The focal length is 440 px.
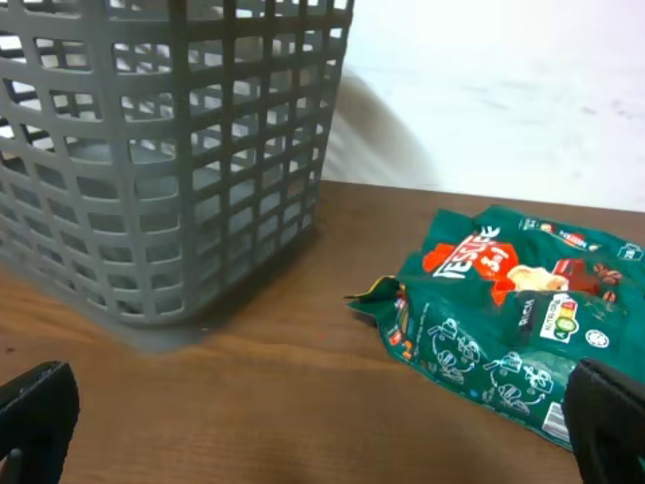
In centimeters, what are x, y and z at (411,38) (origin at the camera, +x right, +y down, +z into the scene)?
(10.9, -24.8, 52.7)

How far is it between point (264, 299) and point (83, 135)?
220 millimetres

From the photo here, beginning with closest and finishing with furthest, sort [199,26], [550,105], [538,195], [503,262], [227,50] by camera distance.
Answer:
1. [199,26]
2. [227,50]
3. [503,262]
4. [550,105]
5. [538,195]

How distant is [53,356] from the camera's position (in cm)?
32.1

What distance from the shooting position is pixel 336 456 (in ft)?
0.876

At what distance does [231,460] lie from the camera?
26.2cm

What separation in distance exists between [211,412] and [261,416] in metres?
0.033

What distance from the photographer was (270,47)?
0.843 feet

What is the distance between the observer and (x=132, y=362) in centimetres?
32.2

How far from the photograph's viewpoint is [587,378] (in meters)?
0.087

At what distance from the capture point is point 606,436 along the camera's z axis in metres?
0.085

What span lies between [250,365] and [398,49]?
0.417 m

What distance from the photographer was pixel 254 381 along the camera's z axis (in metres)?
0.314

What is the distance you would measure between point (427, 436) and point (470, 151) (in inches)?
16.47

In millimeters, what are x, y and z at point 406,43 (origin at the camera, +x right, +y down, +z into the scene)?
(103, -243, 530)

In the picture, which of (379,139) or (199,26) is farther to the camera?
(379,139)

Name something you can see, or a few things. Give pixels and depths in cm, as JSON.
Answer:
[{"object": "green snack bag", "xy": [531, 323], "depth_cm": 28.4}]

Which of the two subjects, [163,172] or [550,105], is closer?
[163,172]
